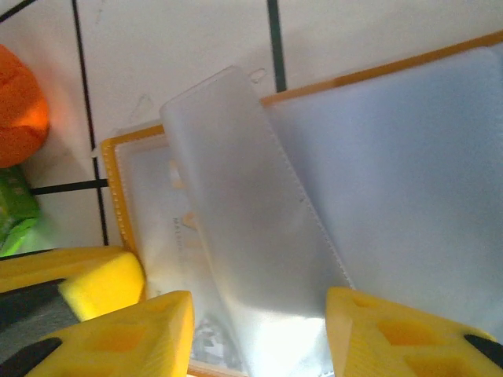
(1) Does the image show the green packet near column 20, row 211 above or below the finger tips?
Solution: above
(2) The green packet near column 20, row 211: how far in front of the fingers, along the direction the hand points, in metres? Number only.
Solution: 0.075
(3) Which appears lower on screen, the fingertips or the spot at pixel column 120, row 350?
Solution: the spot at pixel column 120, row 350
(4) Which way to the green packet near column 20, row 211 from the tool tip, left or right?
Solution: left
